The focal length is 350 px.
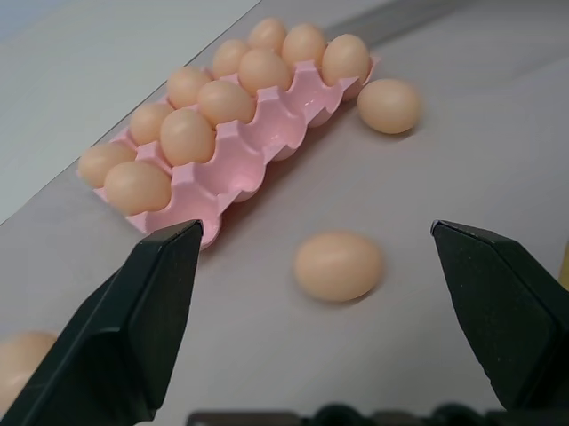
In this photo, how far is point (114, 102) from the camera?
36.8cm

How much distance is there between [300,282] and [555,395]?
0.426 feet

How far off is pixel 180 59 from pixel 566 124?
0.37 m

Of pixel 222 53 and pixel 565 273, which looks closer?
pixel 565 273

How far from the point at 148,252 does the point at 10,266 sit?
26.1 centimetres

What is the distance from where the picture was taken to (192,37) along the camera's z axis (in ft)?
1.37

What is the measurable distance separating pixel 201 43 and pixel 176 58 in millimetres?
34

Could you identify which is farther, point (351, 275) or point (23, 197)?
point (23, 197)

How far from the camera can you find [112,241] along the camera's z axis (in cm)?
25.7

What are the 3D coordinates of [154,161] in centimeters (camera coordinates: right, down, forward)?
(-9.4, -3.8, 25.3)

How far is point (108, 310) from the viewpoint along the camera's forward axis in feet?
0.20

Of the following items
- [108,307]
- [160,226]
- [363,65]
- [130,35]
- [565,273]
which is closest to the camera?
[108,307]

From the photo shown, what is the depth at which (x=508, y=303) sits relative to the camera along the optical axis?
7.1 cm

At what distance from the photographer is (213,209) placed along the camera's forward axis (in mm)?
227

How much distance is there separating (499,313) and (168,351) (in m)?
0.07

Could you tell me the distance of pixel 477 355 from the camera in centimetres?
8.2

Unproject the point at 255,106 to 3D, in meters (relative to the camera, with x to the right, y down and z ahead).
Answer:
(-0.022, -0.083, 0.270)

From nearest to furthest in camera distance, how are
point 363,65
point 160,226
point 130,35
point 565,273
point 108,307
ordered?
point 108,307 → point 565,273 → point 160,226 → point 363,65 → point 130,35

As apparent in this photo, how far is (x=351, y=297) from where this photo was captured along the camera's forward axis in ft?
0.61

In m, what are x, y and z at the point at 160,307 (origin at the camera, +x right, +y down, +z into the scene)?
(-0.025, 0.019, 0.069)

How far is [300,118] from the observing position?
253 millimetres

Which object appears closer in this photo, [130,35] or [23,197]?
[23,197]

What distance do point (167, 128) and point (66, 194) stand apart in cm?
12.6
